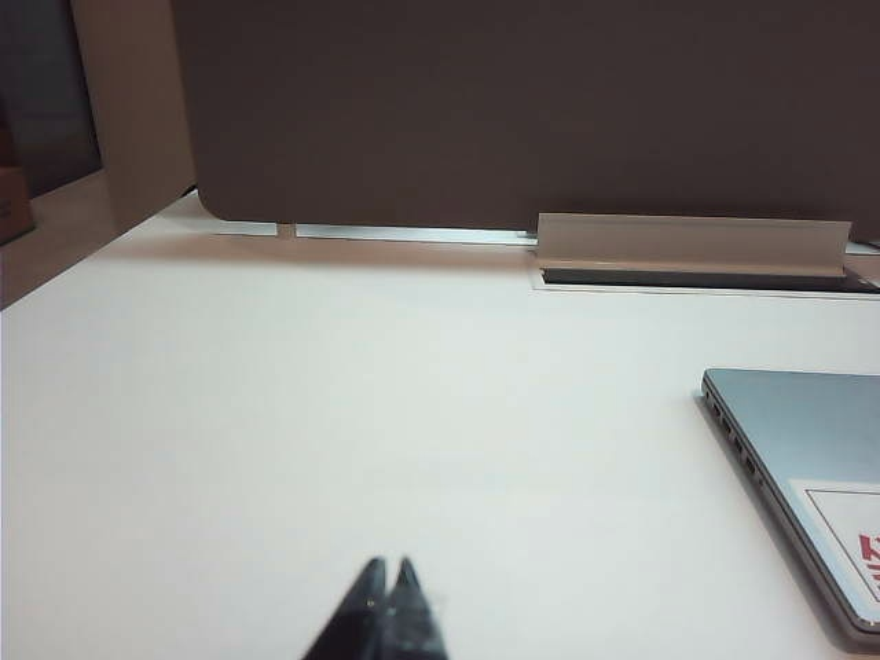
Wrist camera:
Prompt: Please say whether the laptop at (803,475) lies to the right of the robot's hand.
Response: Yes

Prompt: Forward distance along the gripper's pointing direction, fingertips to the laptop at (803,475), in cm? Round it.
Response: 21 cm

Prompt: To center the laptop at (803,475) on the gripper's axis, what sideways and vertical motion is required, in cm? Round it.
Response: Right 21 cm / down 17 cm

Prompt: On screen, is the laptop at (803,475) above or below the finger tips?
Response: Above

